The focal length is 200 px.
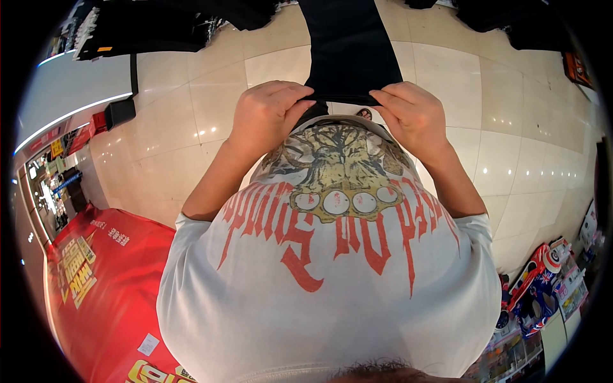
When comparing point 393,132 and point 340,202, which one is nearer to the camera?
point 340,202

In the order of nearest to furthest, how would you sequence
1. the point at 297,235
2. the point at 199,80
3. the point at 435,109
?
1. the point at 297,235
2. the point at 435,109
3. the point at 199,80

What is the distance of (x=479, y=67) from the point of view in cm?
83.3

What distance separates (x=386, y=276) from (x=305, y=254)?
0.222 ft

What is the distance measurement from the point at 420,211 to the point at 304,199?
12.6 centimetres

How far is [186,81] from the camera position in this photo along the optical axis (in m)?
1.390

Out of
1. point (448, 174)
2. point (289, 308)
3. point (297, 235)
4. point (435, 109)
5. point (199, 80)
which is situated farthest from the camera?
point (199, 80)

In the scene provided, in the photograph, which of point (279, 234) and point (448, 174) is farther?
point (448, 174)

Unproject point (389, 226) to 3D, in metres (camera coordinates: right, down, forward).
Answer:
(0.072, 0.036, 0.168)

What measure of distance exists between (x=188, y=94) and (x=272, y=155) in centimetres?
176.4

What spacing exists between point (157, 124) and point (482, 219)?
260.1 cm

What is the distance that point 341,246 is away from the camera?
0.156 metres

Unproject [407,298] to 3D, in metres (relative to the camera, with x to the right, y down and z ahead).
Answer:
(0.073, 0.085, 0.118)

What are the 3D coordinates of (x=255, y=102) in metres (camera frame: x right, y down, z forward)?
(-0.065, -0.096, 0.202)

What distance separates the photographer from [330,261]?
5.70 inches

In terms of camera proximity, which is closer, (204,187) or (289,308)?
(289,308)

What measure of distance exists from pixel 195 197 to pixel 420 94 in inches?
15.26

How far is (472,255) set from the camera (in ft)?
0.519

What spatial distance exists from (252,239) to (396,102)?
228 mm

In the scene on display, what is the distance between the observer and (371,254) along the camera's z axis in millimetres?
147

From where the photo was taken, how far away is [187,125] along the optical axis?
155.1 centimetres

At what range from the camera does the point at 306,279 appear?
134 millimetres

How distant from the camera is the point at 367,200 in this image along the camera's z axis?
199mm
